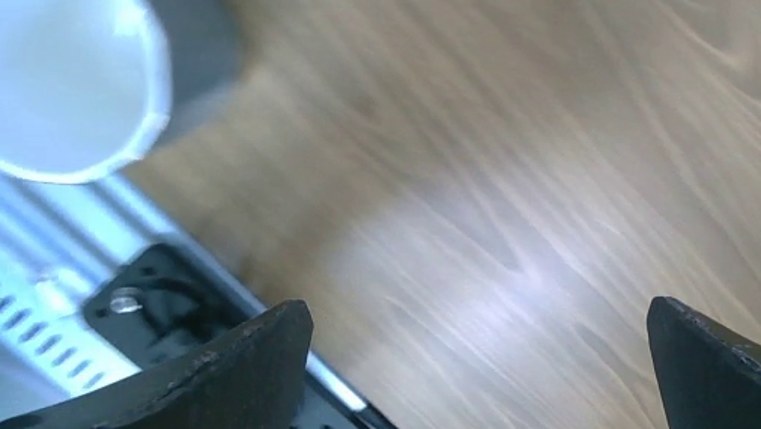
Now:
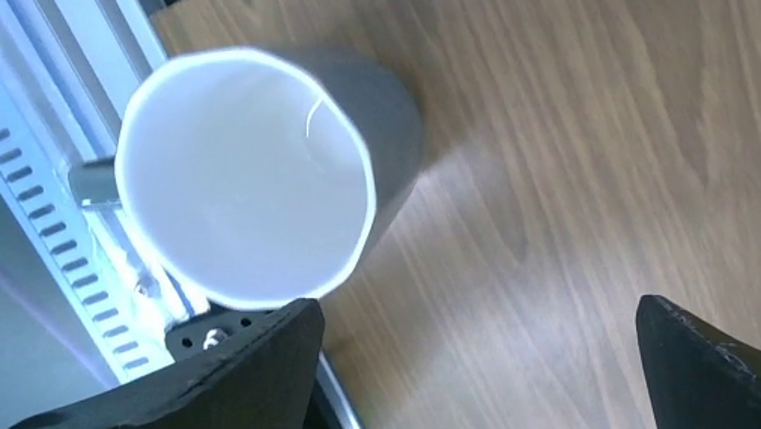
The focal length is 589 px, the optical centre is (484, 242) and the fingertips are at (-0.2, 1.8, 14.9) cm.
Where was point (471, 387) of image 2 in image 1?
[379, 260]
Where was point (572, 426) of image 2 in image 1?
[479, 261]
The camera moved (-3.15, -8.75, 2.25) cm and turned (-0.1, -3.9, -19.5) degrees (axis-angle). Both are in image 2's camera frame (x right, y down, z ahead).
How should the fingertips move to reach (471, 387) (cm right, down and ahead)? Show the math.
Same point in image 1: (379, 260)
Lens distortion: small
Without the rotation = (379, 260) rotated by (0.1, 3.9, 19.5) degrees = (419, 230)
Shift in y = 230 - 387 = -157 px
Pixels from centre = 230 - 242 = -12 px
Depth = (focal length * move down - pixels from centre * move ahead) / shift = (589 * (-8.75) - (-12) * 2.25) / (-157) = (-5153.75 - (-27)) / (-157) = -5126.75 / (-157) = 32.7 cm
Right of the camera = (x - centre x) * depth / focal length = (471 - 484) * 32.7 / 589 = -0.7 cm
Down from the camera = (y - centre y) * depth / focal length = (387 - 242) * 32.7 / 589 = 8.1 cm
Offset = (right, down, depth) - fingertips = (-0.7, 8.1, 32.7) - (-0.2, 1.8, 14.9) = (-0.5, 6.3, 17.8) cm
Is that point where the fingertips would close? no
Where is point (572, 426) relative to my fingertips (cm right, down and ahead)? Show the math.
Same point in image 1: (479, 261)
Lens distortion: small
Without the rotation = (479, 261) rotated by (0.1, 3.9, 19.5) degrees = (512, 264)
Shift in y = 264 - 426 = -162 px
Pixels from centre = 264 - 242 = 22 px
Depth = (focal length * move down - pixels from centre * move ahead) / shift = (589 * (-8.75) - 22 * 2.25) / (-162) = (-5153.75 - 49.5) / (-162) = -5203.25 / (-162) = 32.1 cm
Right of the camera = (x - centre x) * depth / focal length = (572 - 484) * 32.1 / 589 = 4.8 cm
Down from the camera = (y - centre y) * depth / focal length = (426 - 242) * 32.1 / 589 = 10.0 cm
Offset = (right, down, depth) - fingertips = (4.8, 10.0, 32.1) - (-0.2, 1.8, 14.9) = (5.0, 8.2, 17.2) cm
Is that point where the fingertips would close? no
